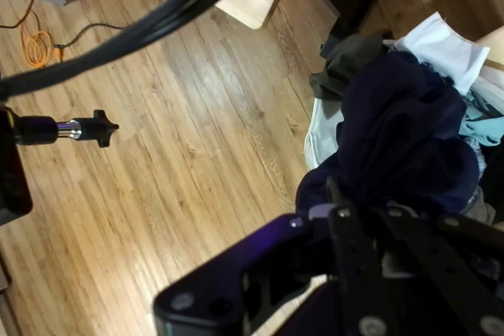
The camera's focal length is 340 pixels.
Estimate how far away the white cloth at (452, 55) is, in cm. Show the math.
Real size ≈ 11.0 cm
Opposite edges: (413, 28), (478, 73)
Apparent size = sqrt((478 - 413)^2 + (73 - 28)^2) = 79 px
Depth = focal length * real size / apparent size = 340 * 11.0 / 79 = 47.3 cm
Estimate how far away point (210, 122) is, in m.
1.546
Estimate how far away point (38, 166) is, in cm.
201.7
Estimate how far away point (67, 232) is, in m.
1.986
